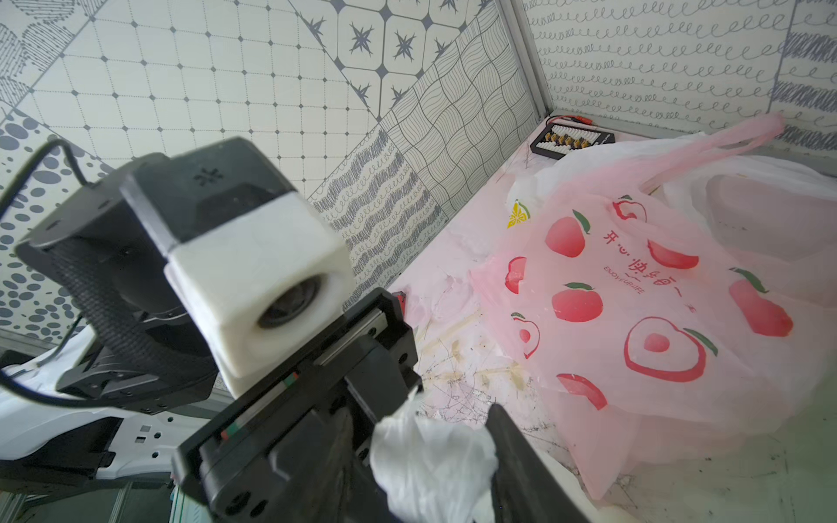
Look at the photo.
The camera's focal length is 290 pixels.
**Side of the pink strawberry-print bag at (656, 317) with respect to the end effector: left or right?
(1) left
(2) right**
(2) right

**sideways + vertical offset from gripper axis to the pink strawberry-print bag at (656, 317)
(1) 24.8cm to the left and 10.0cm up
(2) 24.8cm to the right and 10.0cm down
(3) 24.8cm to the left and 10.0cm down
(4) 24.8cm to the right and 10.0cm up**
(2) 24.8cm to the right and 10.0cm down

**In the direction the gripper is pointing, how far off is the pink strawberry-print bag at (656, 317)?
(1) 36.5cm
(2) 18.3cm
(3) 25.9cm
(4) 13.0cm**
(2) 18.3cm

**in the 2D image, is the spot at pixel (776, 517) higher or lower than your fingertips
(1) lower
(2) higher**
(1) lower

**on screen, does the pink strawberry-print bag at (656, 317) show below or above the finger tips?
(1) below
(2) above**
(2) above

